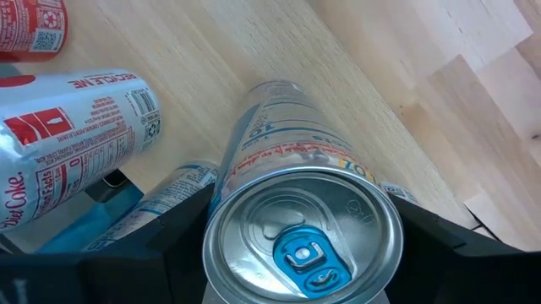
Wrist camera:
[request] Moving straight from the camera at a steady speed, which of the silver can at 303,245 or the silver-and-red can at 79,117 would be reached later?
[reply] the silver-and-red can
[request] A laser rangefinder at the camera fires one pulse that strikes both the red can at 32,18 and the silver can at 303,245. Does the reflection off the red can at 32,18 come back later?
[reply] yes
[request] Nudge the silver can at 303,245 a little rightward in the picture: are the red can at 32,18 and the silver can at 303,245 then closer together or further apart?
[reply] further apart
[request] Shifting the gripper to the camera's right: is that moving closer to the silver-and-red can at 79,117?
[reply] no
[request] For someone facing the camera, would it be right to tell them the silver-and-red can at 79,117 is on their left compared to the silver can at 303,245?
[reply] no
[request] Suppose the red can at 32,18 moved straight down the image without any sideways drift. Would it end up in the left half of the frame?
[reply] yes
